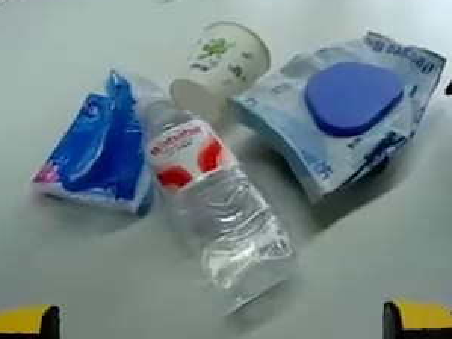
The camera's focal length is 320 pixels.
Q1. To pan the camera from the bottle at (216,205) toward the blue pack, which way should it not turn, left or right?
A1. Right.

Q2. If you traced a finger across the picture starting from its left side, would it hit the pouch after the bottle at (216,205)?
A2. Yes.

Q3. To drag the blue pack away from the cup, should I pull it rightward in the picture?
A3. No.

Q4. If the photo is rotated 180 degrees, on which side of the pouch does the cup appear, right or left?
A4. Right.

